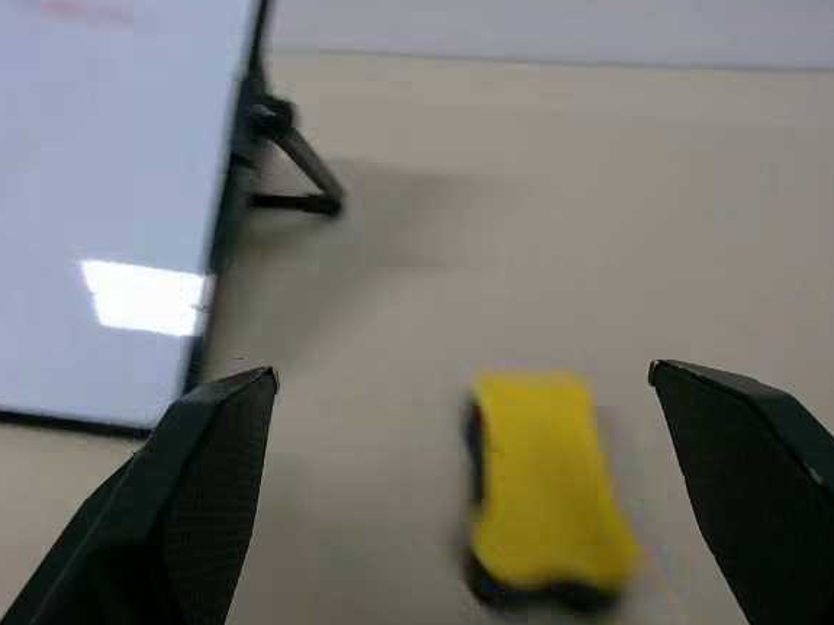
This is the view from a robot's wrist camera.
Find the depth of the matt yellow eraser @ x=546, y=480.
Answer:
approx. 156 mm
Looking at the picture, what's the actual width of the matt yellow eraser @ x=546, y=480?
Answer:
approx. 40 mm
